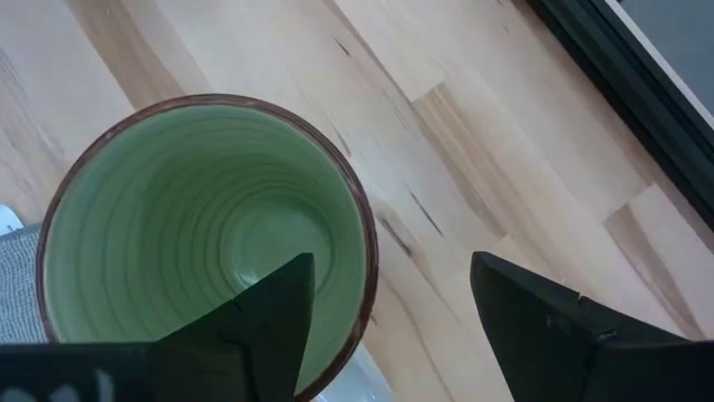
> Is the target, the light green mug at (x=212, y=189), left or right of where the fingers are? Tell me briefly.
Left!
> The grey cloth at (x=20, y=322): how far in front of the fingers, along the direction the hand points? Answer in a sentence.
It's 4.8 cm.
> what in-plane offset gets the end effector aligned with the grey cloth in the wrist cam view
Answer in a sentence.
Go 17.5 cm left and 6.0 cm down.
> Find the distance between the light green mug and the camera. Tell me briefly.
Close to 14.7 cm.
> Where is the light green mug vertically relative to where my hand is pointing, in the wrist camera image? Answer in a sentence.
Jog 0.9 cm up.
